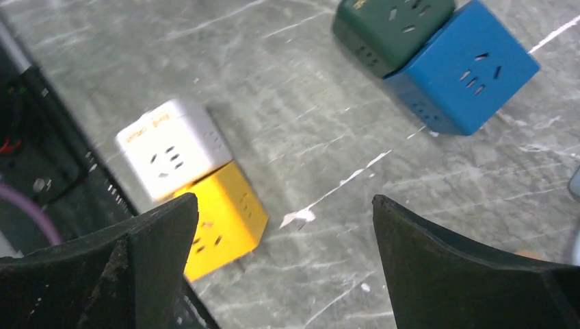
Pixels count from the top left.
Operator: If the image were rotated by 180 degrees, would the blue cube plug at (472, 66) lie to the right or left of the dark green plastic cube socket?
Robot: left
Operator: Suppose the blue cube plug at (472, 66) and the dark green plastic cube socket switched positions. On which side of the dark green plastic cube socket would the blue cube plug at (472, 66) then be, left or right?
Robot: left
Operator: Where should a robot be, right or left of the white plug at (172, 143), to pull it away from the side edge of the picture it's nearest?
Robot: right
